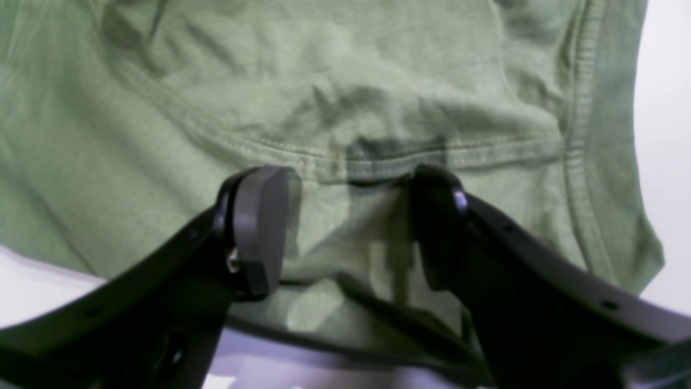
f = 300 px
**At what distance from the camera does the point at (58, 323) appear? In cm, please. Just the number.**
4.8

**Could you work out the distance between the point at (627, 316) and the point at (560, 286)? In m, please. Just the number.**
0.010

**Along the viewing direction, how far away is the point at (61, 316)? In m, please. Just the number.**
0.050

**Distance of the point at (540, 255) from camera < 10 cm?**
yes

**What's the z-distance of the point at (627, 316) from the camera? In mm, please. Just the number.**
48

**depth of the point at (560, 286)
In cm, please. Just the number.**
5.5

